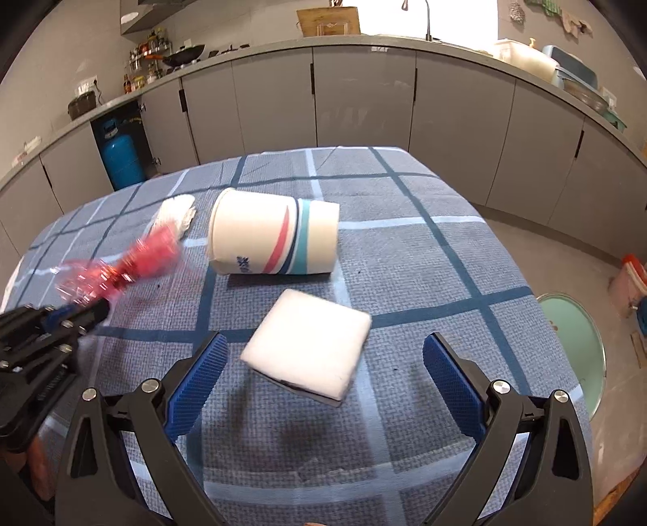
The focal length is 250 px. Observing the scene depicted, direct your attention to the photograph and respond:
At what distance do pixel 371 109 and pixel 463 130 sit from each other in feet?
1.320

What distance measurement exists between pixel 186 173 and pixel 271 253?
30.5cm

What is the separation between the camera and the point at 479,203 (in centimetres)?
101.0

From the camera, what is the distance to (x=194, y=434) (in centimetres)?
10.8

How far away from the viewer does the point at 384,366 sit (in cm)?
14.0

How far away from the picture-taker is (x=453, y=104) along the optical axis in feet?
2.440

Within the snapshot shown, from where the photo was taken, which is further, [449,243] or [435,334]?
[449,243]

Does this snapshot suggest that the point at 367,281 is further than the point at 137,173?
No

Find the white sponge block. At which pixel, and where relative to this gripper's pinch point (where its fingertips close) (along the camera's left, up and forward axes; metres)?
[307, 348], offset (0.009, -0.006, -0.005)

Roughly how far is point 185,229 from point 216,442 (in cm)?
19.8

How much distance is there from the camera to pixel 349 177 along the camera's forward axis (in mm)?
305

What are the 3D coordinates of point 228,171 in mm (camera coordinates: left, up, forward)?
(141, 140, 331)

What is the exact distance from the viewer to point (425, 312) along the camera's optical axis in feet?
0.540

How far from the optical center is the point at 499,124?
71.3 centimetres

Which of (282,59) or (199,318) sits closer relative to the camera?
(199,318)

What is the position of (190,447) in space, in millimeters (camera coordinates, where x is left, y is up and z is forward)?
(78, -106, 101)

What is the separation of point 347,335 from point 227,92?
53.12 inches

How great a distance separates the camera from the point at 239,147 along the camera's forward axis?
1.211 meters
